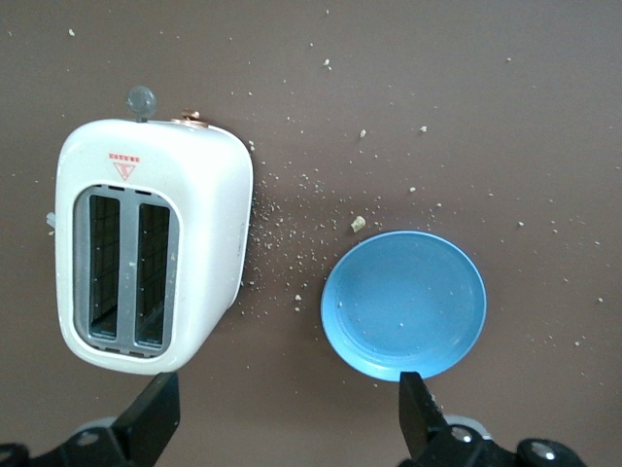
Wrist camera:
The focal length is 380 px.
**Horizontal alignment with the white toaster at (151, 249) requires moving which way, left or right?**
left

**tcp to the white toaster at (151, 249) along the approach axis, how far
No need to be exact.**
approximately 18 cm

